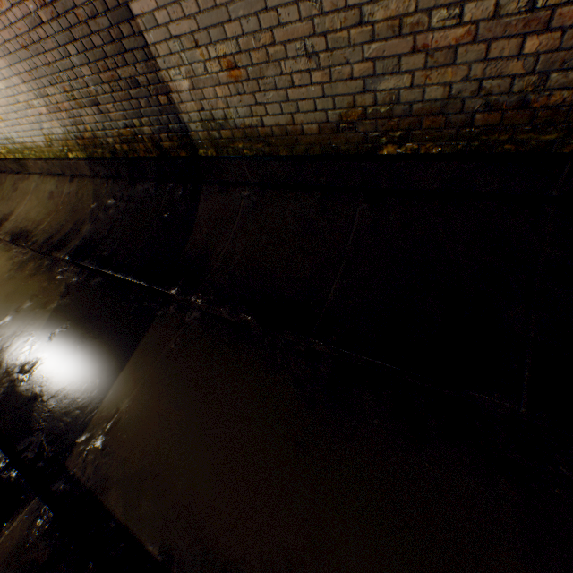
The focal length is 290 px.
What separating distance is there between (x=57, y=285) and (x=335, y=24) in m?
4.11

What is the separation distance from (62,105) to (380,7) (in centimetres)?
408

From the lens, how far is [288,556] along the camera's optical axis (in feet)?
4.85

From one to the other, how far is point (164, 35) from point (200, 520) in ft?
11.6

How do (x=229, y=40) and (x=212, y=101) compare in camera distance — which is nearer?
(x=229, y=40)

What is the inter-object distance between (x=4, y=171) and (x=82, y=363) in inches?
254

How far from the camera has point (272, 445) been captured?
1.83 m

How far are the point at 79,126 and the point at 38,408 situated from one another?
3.60 m

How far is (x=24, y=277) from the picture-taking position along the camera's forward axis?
4.04m

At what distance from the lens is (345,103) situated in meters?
2.14

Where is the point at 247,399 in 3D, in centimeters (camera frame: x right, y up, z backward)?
(-28, -82, -207)

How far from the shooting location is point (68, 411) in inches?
95.0

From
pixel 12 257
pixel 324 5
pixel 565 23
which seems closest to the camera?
pixel 565 23

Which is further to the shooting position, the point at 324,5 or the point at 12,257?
the point at 12,257

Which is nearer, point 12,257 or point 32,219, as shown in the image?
point 12,257

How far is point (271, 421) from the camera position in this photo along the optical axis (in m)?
1.93

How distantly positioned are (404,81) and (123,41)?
8.23 feet

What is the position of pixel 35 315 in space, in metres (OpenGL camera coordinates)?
(-2.98, -0.35, -3.40)

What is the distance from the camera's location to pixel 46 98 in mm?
3746

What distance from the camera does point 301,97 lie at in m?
2.25

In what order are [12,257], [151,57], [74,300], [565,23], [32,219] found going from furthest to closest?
[32,219], [12,257], [74,300], [151,57], [565,23]

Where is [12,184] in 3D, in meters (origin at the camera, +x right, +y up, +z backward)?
(-5.61, 2.08, -5.86)

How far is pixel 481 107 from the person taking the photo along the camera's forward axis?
1.80 m
